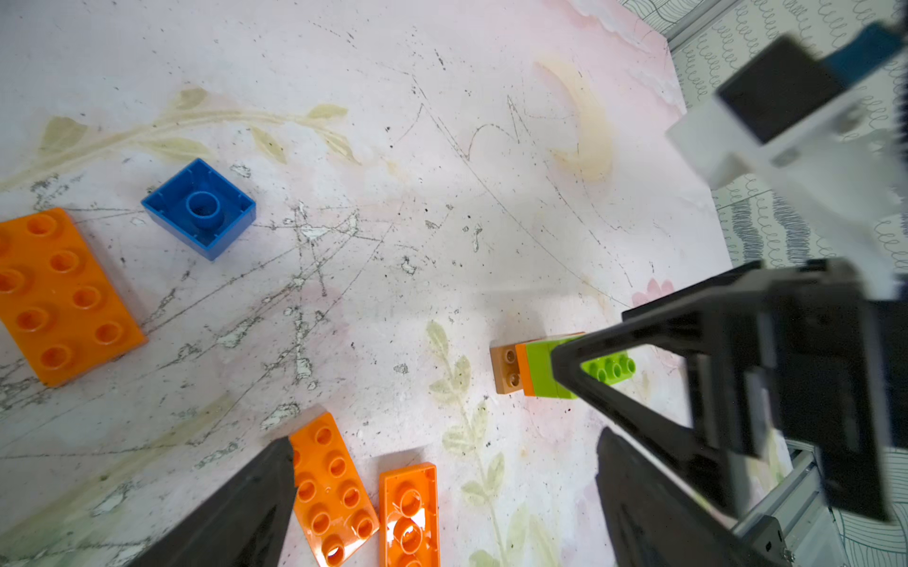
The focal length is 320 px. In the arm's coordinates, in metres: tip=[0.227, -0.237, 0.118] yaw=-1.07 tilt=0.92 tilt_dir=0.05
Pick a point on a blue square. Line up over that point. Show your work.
Blue square: pixel (200, 207)
Going straight down, the gripper lands at: (354, 426)
Gap right in the picture ≈ -0.089 m
Gap up in the picture ≈ 0.097 m
Picture right, in the arm's axes = (cos(yaw), sin(yaw)) = (cos(-1.07), sin(-1.07)) = (0.480, -0.877)
Picture up, in the arm's axes = (-sin(yaw), cos(yaw)) = (0.877, 0.480)
Move = gap right * picture right + gap up * picture up = -0.089 * (0.480, -0.877) + 0.097 * (0.877, 0.480) = (0.042, 0.125) m
Target = tip + move = (0.227, -0.237) + (0.042, 0.125) = (0.269, -0.112) m
Distance to move = sqrt(0.042^2 + 0.125^2) = 0.132 m
Lined up before moving (within 0.02 m)? 0.132 >= 0.02, so no
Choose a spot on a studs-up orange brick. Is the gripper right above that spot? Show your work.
Studs-up orange brick: pixel (71, 325)
Going straight down, the gripper lands at: (354, 426)
Gap right in the picture ≈ -0.120 m
Gap up in the picture ≈ 0.041 m
Picture right, in the arm's axes = (cos(yaw), sin(yaw)) = (cos(-1.07), sin(-1.07)) = (0.480, -0.877)
Picture up, in the arm's axes = (-sin(yaw), cos(yaw)) = (0.877, 0.480)
Move = gap right * picture right + gap up * picture up = -0.120 * (0.480, -0.877) + 0.041 * (0.877, 0.480) = (-0.022, 0.125) m
Target = tip + move = (0.227, -0.237) + (-0.022, 0.125) = (0.205, -0.112) m
Distance to move = sqrt((-0.022)^2 + 0.125^2) = 0.127 m
Lined up (within 0.02 m)? 0.127 >= 0.02, so no
